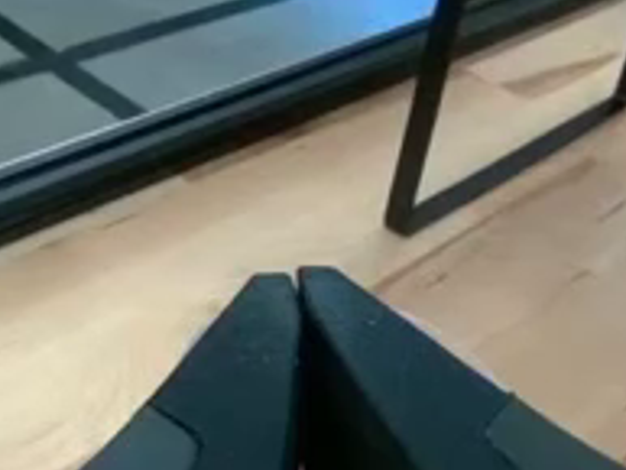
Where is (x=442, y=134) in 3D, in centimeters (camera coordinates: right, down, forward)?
(5.9, -4.8, 50.4)

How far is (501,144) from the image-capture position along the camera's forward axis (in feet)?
1.66

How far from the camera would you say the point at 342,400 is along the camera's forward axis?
85 mm

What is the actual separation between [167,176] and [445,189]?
117mm

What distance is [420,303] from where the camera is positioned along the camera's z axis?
397 millimetres

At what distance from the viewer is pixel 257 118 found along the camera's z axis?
1.547ft

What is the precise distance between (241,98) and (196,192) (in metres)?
0.07

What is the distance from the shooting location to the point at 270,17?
8.714 feet

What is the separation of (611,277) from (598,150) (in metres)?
0.10

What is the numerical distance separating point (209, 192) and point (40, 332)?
0.11 metres

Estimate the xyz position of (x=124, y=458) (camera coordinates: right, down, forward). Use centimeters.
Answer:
(-1.2, 1.4, 6.7)

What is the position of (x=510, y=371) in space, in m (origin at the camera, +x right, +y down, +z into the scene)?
(0.066, 0.046, 0.375)

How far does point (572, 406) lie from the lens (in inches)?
14.42

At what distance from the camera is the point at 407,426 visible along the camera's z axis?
0.07 meters

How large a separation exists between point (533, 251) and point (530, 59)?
18.5cm

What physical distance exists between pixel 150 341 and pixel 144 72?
1.99 metres

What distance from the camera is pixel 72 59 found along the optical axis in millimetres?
2258

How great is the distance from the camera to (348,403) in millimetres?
83
